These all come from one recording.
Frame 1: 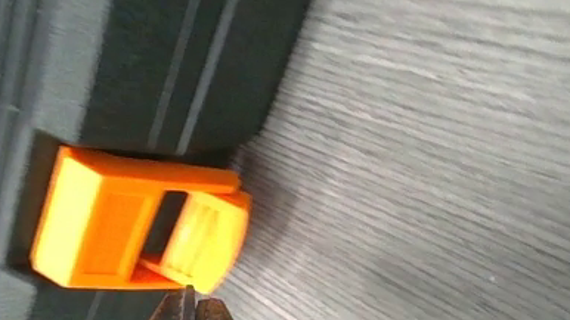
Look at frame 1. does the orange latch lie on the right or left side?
left
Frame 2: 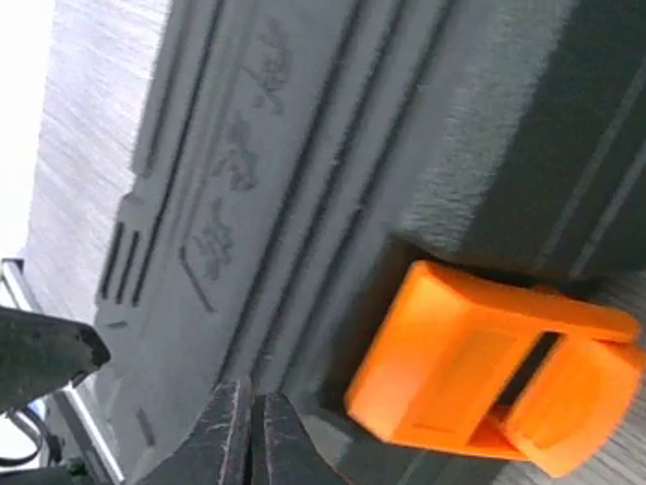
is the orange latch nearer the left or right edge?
right
